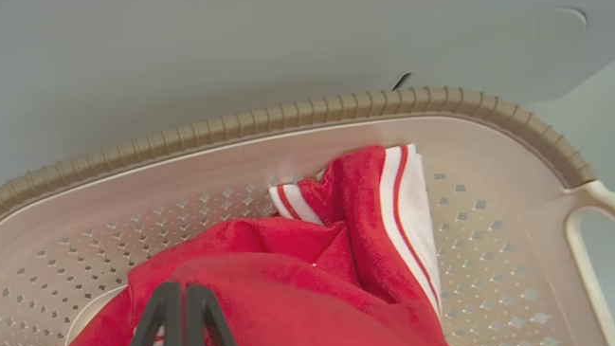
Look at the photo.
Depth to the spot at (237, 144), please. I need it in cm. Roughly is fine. Roughly 21 cm.
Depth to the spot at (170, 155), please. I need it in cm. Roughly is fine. Roughly 20 cm.
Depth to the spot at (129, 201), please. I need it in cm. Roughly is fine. Roughly 20 cm.
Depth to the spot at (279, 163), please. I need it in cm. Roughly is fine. Roughly 22 cm.
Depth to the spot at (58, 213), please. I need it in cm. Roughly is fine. Roughly 19 cm.
